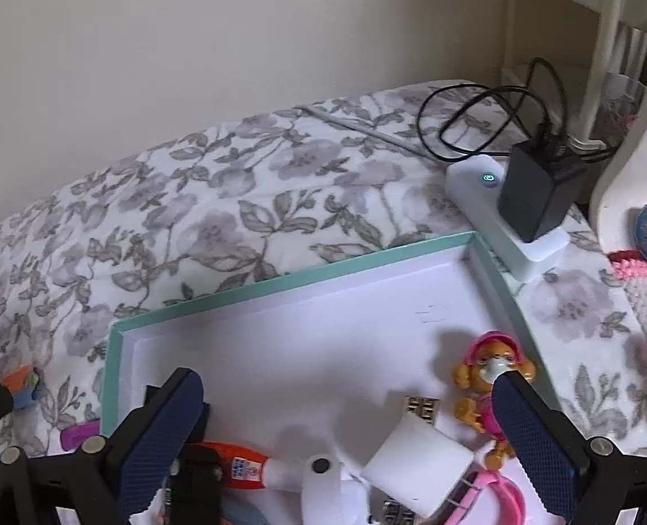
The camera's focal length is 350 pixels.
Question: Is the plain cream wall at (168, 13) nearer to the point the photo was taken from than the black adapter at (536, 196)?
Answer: no

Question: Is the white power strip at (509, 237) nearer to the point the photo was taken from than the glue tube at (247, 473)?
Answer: no

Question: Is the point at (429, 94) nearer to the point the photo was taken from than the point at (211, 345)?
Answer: no

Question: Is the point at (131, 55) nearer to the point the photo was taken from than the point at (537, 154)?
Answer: no

